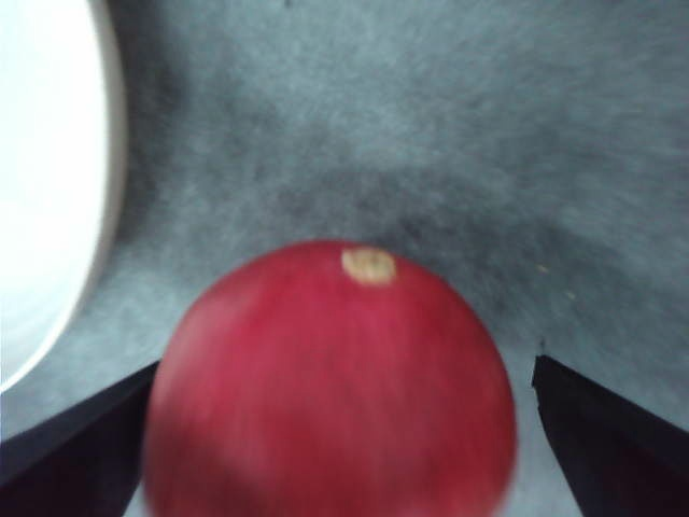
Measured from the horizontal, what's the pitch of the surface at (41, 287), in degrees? 21 deg
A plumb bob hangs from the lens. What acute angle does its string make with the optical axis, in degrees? 19 deg
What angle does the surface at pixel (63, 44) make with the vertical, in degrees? 85 deg
